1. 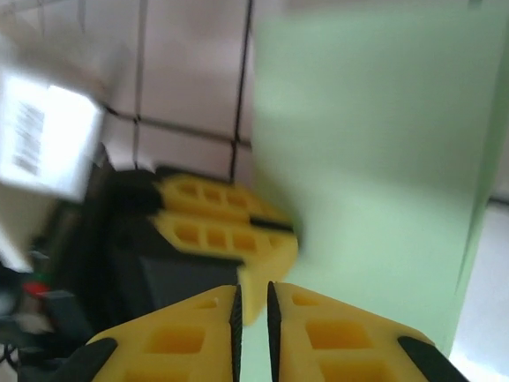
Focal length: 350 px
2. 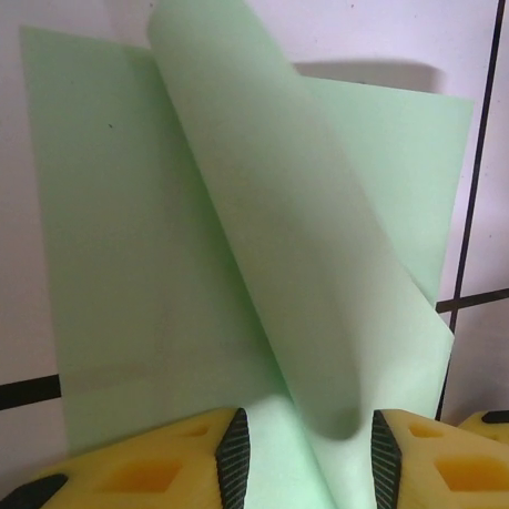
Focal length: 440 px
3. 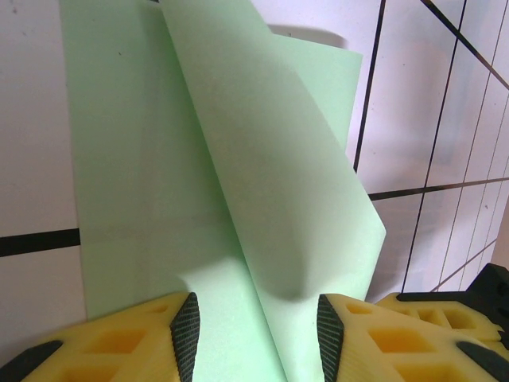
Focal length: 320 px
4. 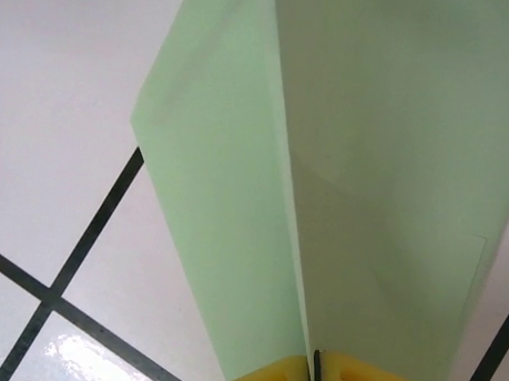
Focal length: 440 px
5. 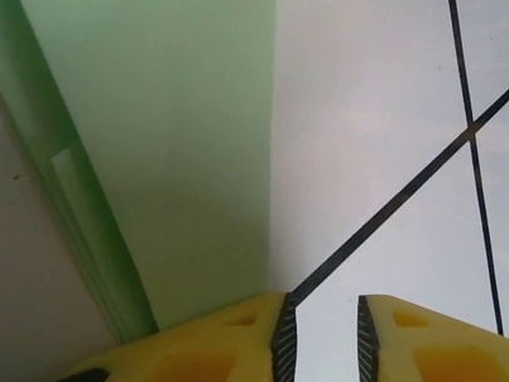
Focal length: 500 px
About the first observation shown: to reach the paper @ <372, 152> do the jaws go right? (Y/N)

Y.

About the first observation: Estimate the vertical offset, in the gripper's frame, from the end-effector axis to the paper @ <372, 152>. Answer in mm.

A correction of 18 mm up.

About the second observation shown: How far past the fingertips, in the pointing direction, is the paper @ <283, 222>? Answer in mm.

I'd say 13 mm.

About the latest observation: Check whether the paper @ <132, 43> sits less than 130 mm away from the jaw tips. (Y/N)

Y.

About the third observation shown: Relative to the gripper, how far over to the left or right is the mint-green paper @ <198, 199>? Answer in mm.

My estimate is 17 mm to the left.

